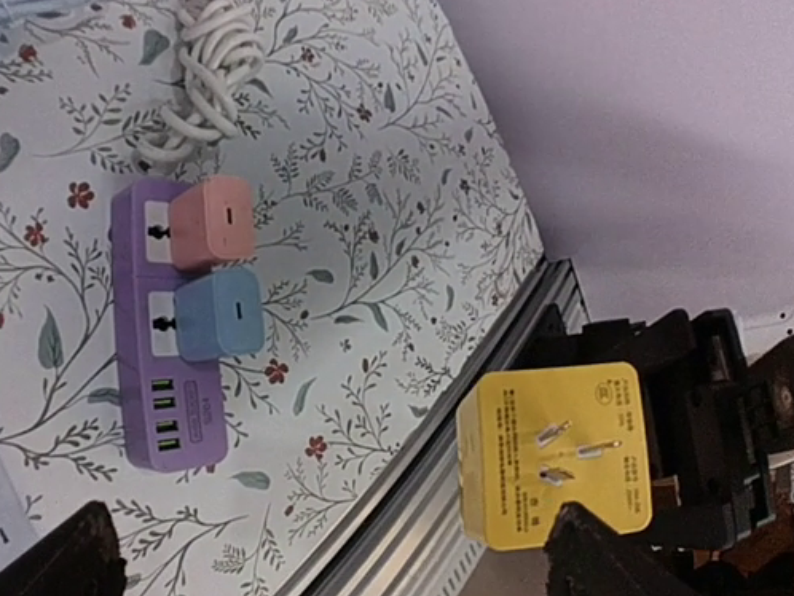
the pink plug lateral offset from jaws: left 2.3 inches
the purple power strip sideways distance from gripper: left 3.3 inches
